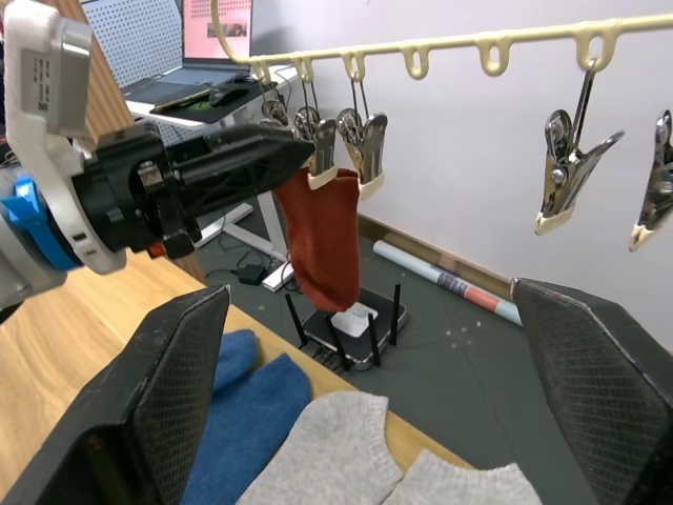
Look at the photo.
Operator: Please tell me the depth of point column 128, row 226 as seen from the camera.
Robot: ~0.197 meters
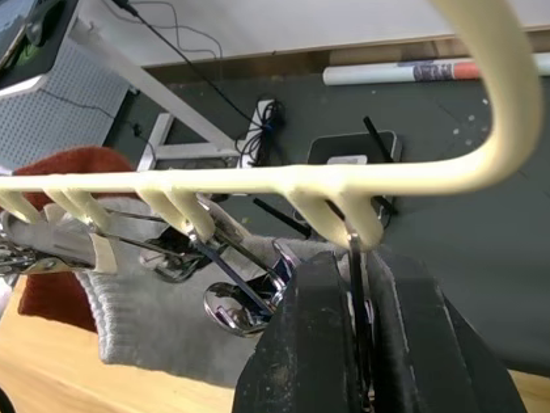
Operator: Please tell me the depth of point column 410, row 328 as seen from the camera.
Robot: ~0.068 meters
